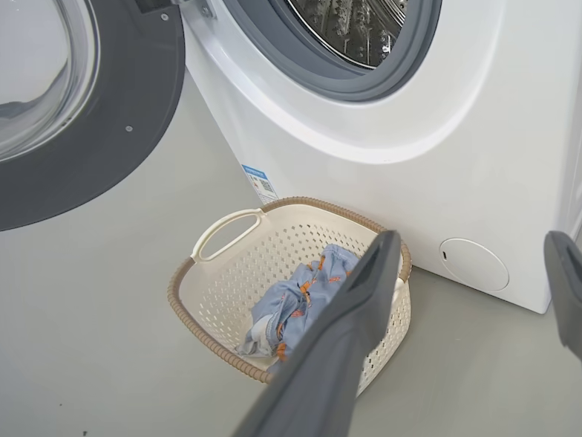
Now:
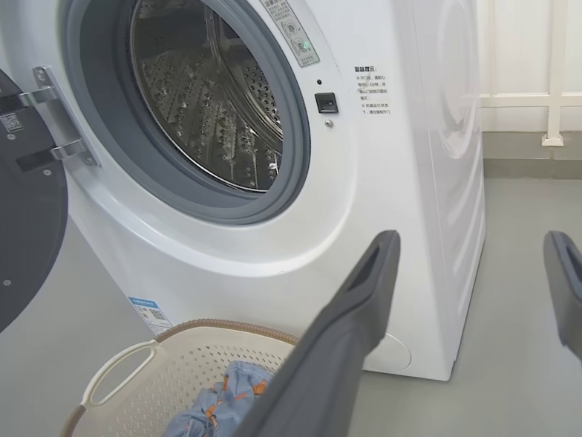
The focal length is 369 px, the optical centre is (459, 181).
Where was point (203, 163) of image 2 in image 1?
[318, 33]
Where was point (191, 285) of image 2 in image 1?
[298, 160]
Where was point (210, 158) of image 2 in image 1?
[325, 30]
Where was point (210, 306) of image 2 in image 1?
[314, 185]
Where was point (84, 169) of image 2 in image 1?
[201, 20]
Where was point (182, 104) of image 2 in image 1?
out of view
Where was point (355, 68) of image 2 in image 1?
out of view
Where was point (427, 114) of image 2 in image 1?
out of view
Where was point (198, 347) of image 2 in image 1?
[300, 223]
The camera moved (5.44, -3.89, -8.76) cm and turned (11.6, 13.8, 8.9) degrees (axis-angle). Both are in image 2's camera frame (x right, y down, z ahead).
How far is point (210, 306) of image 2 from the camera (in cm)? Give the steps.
In image 1: (314, 185)
Lens distortion: small
With the camera's turn undone = (314, 185) rotated by (-11.6, -13.8, -8.9) degrees = (201, 301)
Disparity in x = 201 - 210 = -9 px, too small to triangulate
Depth by eye ~ 56.6 cm
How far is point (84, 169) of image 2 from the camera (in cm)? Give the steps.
In image 1: (201, 20)
Lens distortion: too large to triangulate
Depth by eye ~ 48.6 cm
